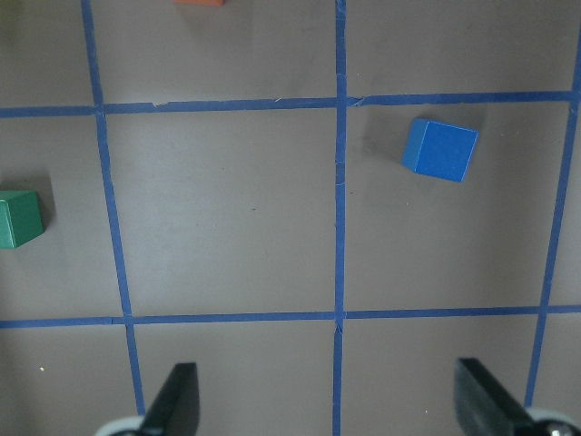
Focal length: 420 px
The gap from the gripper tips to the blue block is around 28.8 centimeters.
